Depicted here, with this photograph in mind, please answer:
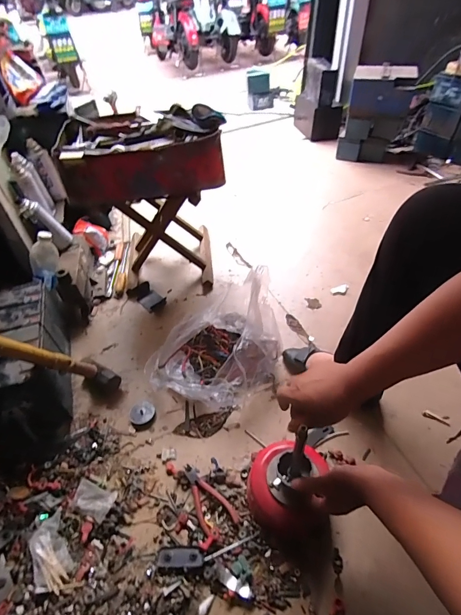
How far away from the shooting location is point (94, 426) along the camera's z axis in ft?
2.473

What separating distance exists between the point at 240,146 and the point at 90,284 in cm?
118.7

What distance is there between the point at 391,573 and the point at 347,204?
1.171 meters

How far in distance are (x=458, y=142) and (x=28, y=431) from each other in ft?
6.183

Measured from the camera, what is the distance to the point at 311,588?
542 millimetres

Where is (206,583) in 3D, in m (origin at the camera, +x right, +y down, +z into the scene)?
(-0.040, 0.460, 0.556)

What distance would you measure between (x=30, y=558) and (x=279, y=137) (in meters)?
1.941

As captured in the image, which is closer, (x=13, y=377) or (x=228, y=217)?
(x=13, y=377)

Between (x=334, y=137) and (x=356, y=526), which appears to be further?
(x=334, y=137)

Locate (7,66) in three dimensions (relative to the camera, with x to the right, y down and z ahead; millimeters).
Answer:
(-648, -697, 1051)

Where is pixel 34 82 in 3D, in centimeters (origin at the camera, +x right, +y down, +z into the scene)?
(-59.4, -67.9, 109.4)

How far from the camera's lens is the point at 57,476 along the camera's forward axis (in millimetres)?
673

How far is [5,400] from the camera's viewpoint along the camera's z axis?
0.682 m

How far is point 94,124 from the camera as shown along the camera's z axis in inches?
35.53

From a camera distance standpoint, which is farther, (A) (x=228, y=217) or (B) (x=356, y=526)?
(A) (x=228, y=217)

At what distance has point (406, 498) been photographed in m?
0.386

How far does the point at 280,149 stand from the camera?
1750 mm

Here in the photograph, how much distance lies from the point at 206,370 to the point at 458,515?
1.790 ft

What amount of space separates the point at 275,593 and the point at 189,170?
84.4cm

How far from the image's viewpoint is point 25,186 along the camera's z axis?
962mm

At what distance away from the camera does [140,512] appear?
0.637 m

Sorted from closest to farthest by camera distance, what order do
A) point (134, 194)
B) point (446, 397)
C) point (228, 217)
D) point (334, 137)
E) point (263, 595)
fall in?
point (263, 595) → point (446, 397) → point (134, 194) → point (228, 217) → point (334, 137)

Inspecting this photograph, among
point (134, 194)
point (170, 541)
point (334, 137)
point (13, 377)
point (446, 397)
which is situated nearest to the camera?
point (170, 541)
